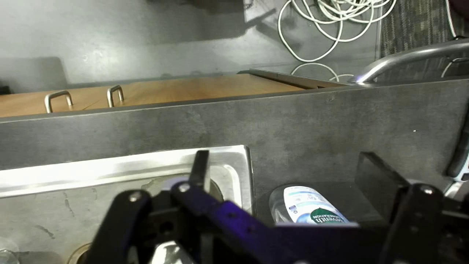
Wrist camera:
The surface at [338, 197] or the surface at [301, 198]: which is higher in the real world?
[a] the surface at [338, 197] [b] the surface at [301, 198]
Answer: b
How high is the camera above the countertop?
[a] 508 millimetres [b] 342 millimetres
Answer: b
